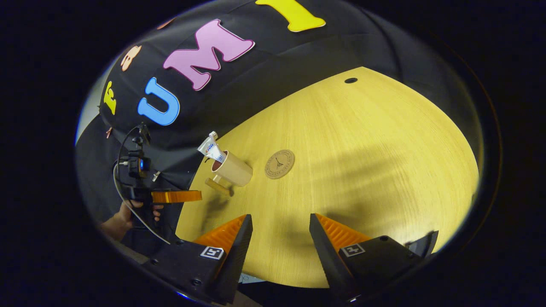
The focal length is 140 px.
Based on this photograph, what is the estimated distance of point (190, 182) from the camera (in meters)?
1.009

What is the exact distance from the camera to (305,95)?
1.681 feet

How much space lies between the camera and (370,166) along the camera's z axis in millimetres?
196

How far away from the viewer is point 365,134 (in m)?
0.238

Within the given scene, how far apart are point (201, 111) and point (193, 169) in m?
0.605

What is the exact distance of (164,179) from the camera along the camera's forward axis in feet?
2.971

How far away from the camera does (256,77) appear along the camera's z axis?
1.660 ft

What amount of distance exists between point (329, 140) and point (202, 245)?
0.314m

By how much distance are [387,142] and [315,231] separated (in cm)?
22.3

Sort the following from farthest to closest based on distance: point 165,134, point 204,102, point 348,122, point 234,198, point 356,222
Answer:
point 165,134 → point 204,102 → point 234,198 → point 348,122 → point 356,222

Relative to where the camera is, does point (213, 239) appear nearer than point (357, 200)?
Yes

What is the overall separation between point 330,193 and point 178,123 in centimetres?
88.6

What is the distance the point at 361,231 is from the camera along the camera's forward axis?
14.1 cm

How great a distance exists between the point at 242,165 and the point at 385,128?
38.1 centimetres

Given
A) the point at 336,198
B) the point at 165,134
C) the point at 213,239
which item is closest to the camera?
the point at 213,239

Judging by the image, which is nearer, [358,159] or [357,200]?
[357,200]

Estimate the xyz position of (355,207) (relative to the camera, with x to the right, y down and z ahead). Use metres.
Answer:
(0.129, 0.090, 0.174)

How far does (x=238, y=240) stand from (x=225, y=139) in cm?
78.0

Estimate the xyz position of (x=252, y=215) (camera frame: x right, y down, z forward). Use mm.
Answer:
(-51, 159, 303)

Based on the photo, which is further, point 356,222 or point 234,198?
point 234,198

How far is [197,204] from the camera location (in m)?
0.556

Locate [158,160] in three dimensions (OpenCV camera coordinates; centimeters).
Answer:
(-95.2, 3.3, 83.7)

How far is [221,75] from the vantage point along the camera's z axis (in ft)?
1.550
